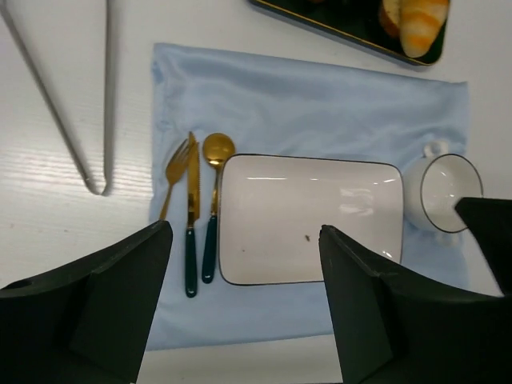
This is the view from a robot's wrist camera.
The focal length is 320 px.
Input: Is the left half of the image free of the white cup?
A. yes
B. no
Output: A
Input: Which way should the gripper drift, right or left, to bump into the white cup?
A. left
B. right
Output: B
